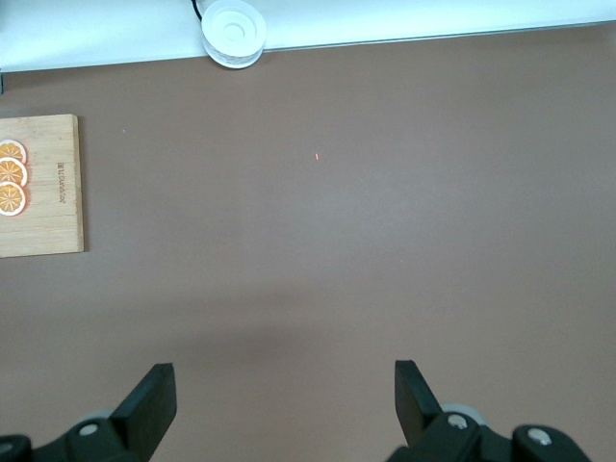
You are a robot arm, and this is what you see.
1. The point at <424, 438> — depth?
3.9 inches
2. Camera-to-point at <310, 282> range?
25.0 inches
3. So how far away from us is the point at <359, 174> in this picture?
25.2 inches
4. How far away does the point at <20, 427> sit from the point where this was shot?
24.9 inches
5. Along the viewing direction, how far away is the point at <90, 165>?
25.3 inches
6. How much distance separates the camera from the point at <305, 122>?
25.3 inches
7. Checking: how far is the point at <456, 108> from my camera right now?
25.2 inches
